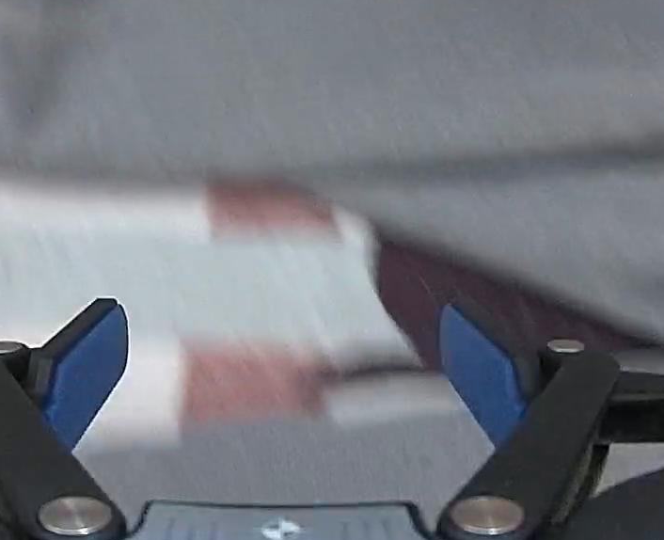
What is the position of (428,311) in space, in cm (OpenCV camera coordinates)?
(4.8, 2.1, 35.0)

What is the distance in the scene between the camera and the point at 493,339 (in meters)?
0.122

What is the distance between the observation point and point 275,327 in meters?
0.357

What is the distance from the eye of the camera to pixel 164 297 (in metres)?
0.363

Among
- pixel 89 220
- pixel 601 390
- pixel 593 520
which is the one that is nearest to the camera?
pixel 593 520

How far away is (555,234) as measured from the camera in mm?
375

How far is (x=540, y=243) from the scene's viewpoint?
0.373m

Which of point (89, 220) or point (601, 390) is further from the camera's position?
point (89, 220)

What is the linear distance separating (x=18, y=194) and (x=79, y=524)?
374mm

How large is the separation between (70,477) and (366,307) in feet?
0.958

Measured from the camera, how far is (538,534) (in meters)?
0.069

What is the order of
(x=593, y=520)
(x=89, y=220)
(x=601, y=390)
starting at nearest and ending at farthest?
(x=593, y=520) < (x=601, y=390) < (x=89, y=220)

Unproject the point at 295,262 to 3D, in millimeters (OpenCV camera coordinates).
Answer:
(-19, -4, 373)

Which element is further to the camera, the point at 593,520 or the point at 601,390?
the point at 601,390

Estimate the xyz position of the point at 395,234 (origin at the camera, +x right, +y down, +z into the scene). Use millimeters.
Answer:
(34, -19, 375)

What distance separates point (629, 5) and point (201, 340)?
1.236 feet

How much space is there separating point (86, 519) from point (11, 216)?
363mm

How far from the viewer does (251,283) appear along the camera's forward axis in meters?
0.368

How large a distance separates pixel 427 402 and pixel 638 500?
0.274 m

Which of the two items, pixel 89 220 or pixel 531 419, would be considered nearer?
pixel 531 419

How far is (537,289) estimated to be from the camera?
360mm

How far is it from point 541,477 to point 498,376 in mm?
41

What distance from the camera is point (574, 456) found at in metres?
0.080
